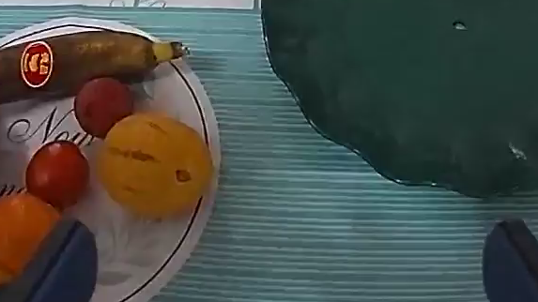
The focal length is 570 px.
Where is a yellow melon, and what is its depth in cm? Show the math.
Position in the image: (154, 164)
Edge pixels: (105, 137), (203, 196)
Span in pixels = √((203 − 105)² + (196 − 137)²) = 114 px
Actual span ≈ 5.5 cm
Distance = focal length × actual span ÷ span in pixels = 570 × 5.5 ÷ 114 = 27.5 cm
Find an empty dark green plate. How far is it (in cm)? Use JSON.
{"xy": [448, 36], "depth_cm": 34.7}
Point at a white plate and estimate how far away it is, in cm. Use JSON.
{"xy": [185, 223], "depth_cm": 28.9}
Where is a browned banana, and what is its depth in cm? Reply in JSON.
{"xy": [44, 68], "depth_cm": 30.1}
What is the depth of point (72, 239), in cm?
10.6
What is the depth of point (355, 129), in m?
0.30
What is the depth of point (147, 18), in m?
0.36
